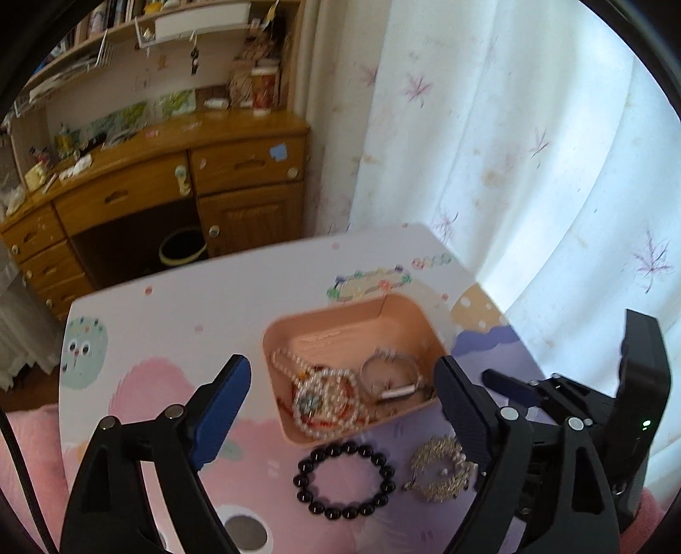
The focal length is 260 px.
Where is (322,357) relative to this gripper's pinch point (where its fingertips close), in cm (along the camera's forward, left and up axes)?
(15.3, 1.8, -4.1)

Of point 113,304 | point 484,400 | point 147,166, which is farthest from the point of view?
point 147,166

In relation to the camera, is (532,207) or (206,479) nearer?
(206,479)

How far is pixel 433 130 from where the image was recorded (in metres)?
0.384

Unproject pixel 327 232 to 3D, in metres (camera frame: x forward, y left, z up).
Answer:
(0.727, 0.031, 0.160)

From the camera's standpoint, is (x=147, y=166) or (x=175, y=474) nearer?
(x=175, y=474)

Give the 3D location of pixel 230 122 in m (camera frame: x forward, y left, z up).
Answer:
(0.650, 0.339, 0.524)

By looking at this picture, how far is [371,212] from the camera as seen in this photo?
513 millimetres

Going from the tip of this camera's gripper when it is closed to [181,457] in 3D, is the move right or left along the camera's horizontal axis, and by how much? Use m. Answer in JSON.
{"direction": "left", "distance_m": 0.043}

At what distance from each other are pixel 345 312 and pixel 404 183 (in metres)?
0.317

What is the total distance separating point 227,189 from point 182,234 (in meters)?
0.502

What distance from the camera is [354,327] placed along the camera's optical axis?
31.5 centimetres

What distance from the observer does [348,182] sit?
555 mm

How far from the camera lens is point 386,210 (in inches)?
20.11

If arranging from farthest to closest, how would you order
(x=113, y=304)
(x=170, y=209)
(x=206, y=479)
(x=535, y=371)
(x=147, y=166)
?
1. (x=170, y=209)
2. (x=147, y=166)
3. (x=535, y=371)
4. (x=113, y=304)
5. (x=206, y=479)

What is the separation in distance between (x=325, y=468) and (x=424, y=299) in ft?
0.844

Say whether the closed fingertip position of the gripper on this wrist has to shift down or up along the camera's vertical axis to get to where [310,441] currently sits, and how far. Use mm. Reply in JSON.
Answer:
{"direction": "down", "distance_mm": 106}

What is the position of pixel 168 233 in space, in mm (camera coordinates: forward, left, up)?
(987, 769, 251)

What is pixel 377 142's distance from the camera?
0.412 meters

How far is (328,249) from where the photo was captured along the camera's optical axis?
1.324ft

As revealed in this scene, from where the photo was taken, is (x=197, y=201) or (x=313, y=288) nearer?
(x=313, y=288)

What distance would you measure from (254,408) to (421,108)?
1.678 feet

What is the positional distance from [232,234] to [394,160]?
1.928 ft

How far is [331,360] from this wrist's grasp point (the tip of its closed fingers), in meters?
0.159

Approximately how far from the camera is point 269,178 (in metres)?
0.713

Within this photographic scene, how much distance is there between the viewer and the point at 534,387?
0.498 ft

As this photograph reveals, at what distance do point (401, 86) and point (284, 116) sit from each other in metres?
0.524
